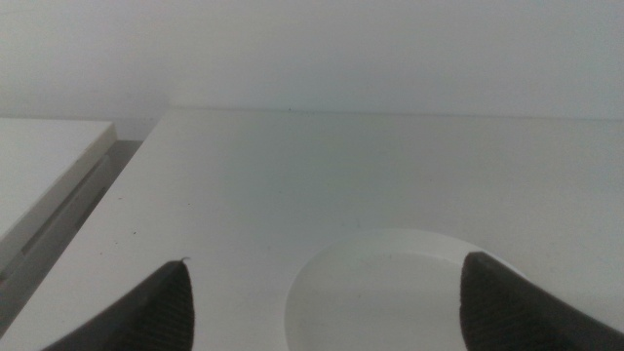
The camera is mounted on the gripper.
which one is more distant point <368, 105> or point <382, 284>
Point <368, 105>.
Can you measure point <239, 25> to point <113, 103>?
~0.216 meters.
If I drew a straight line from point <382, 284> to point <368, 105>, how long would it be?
~0.331 meters.
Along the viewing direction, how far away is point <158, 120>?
~0.638 meters.
